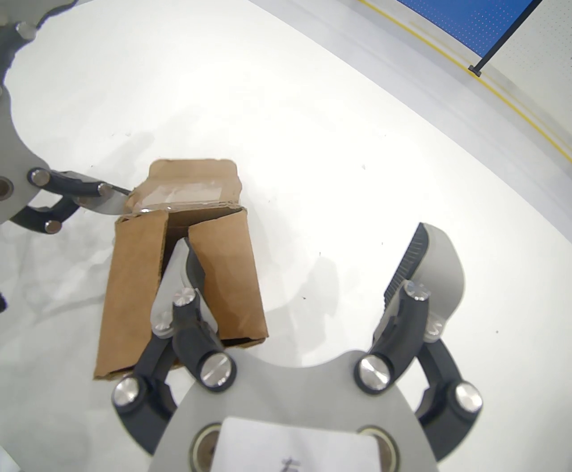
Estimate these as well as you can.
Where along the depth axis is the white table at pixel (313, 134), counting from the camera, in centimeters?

29.1

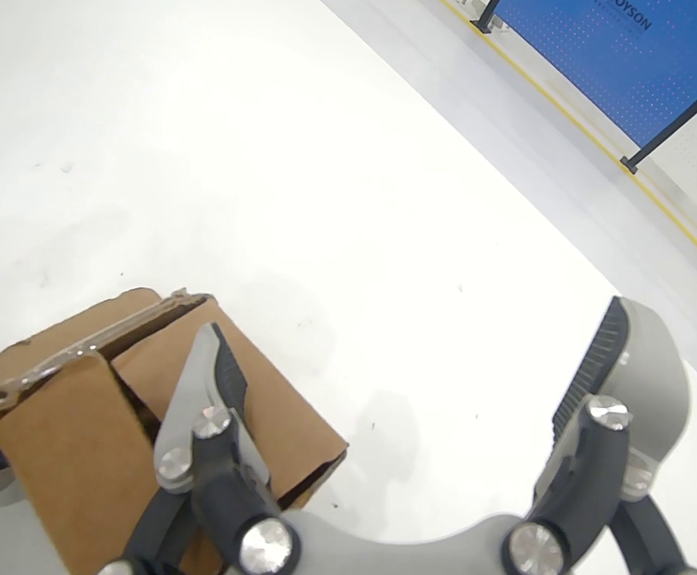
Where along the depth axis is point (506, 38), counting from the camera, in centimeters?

253.7

